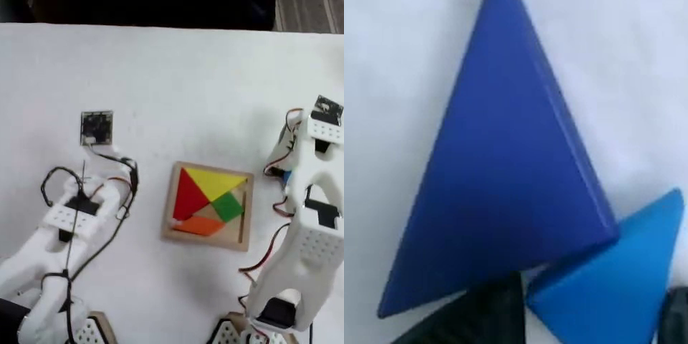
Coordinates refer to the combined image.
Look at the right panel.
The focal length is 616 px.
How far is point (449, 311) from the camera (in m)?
0.112
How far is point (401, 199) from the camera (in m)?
0.125
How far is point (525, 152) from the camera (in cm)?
11.2
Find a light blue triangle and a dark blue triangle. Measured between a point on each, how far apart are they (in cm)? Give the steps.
Light blue triangle: pixel (615, 289), depth ~ 11.8 cm
Dark blue triangle: pixel (504, 158), depth ~ 11.2 cm
Offset across the image ~ 3.2 cm
Depth offset = 11.8 - 11.2 = 0.6 cm
Straight-line distance = sqrt(offset across the image**2 + depth offset**2) = sqrt(3.2**2 + 0.6**2) = 3.3 cm
